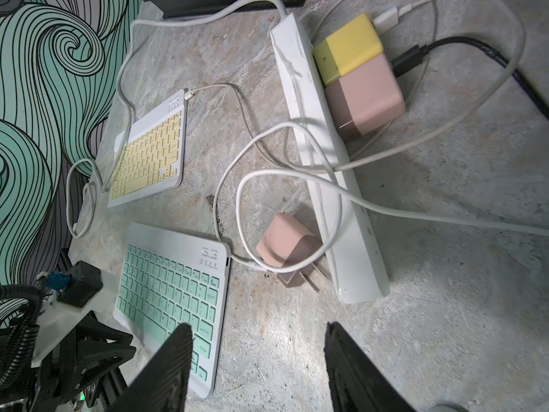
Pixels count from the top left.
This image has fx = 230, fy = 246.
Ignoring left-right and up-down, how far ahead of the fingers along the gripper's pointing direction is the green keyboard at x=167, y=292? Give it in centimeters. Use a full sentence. The green keyboard at x=167, y=292 lies ahead of the gripper tips, along the gripper axis, by 16.3 cm.
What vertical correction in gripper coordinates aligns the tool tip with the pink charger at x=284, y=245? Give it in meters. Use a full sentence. In the gripper frame, the vertical correction needed to align with the pink charger at x=284, y=245 is 0.022 m down.
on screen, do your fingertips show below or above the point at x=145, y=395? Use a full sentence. In the photo, the fingertips are above the point at x=145, y=395.
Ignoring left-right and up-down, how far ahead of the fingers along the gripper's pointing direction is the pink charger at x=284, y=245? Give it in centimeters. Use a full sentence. The pink charger at x=284, y=245 lies ahead of the gripper tips, along the gripper axis, by 8.8 cm.
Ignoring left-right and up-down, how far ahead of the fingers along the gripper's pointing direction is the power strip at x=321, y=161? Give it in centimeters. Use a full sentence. The power strip at x=321, y=161 lies ahead of the gripper tips, along the gripper axis, by 9.0 cm.
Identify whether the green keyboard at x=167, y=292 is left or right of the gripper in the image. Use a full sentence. Relative to the gripper, the green keyboard at x=167, y=292 is on the left.
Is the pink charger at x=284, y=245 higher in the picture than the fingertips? Yes.
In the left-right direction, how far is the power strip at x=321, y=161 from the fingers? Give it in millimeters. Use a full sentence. For the fingers to line up with the power strip at x=321, y=161, the hand should shift 44 mm to the right.
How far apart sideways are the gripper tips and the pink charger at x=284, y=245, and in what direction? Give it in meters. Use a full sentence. The arm's lateral step to align the jaws with the pink charger at x=284, y=245 is 0.023 m to the right.
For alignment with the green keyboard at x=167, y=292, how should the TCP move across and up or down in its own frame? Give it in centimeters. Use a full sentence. In gripper coordinates, pointing the fingers straight at the green keyboard at x=167, y=292 calls for a shift of 11.7 cm to the left and 14.8 cm down.
